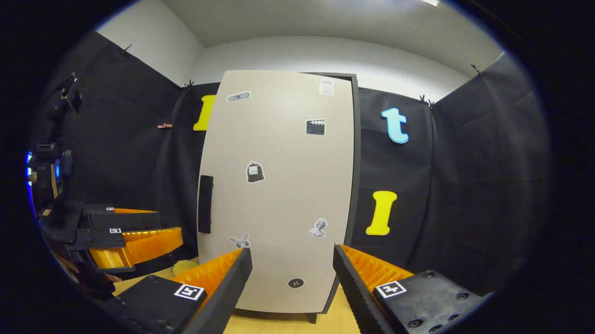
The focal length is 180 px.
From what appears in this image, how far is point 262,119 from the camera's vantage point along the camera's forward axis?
42.0cm

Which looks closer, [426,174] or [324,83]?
[324,83]

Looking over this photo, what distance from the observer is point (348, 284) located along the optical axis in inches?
3.79

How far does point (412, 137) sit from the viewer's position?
40.62 inches

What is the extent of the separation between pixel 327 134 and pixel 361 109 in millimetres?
858

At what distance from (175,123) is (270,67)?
92.2 centimetres

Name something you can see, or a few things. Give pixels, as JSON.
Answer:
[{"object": "black vertical handle", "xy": [206, 204]}]

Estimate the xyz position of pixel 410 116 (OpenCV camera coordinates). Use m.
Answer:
(0.833, -0.421, 1.061)

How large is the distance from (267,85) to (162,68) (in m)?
1.30

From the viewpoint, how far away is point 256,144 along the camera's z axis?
410 mm

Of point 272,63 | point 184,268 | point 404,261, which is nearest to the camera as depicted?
point 184,268

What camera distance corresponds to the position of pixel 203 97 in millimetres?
1106

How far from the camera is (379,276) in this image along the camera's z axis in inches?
3.39

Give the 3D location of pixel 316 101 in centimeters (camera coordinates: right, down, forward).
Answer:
(5.2, -19.5, 43.5)

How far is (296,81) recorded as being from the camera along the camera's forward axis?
1.446ft

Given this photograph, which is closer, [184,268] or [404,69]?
[184,268]

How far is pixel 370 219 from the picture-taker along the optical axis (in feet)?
3.20

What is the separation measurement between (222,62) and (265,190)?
5.324 feet
